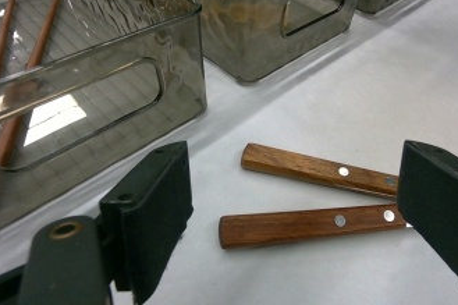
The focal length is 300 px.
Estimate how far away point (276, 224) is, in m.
0.154
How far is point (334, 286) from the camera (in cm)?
14.7
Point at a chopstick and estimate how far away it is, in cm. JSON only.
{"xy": [4, 146], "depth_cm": 17.6}
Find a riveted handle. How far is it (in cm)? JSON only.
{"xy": [269, 160], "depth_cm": 18.2}
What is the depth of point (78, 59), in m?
0.129
